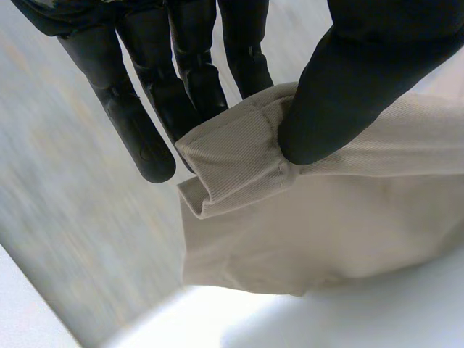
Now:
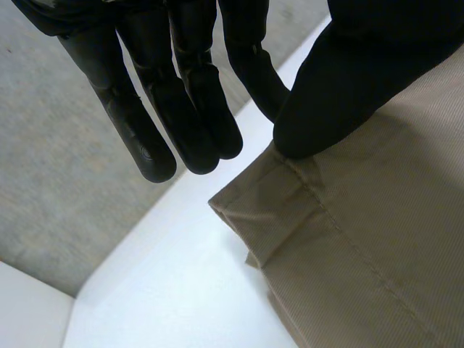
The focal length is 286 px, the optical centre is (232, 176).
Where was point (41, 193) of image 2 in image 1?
[113, 262]
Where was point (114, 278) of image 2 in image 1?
out of view
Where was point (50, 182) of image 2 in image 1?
[124, 254]
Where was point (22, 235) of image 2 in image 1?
[82, 299]
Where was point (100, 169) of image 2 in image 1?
[170, 253]
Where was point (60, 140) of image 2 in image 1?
[146, 218]
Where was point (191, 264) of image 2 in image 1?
out of view
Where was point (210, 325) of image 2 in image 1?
out of view
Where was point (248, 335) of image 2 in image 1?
out of view
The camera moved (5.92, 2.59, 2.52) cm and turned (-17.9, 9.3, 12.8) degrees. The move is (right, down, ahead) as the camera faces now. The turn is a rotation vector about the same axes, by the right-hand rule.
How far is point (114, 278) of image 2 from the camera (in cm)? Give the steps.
Match in image 1: out of view, so can't triangulate
Depth by eye ≈ 50.9 cm
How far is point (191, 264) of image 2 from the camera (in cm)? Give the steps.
Match in image 1: out of view, so can't triangulate
Depth by eye ≈ 35.6 cm
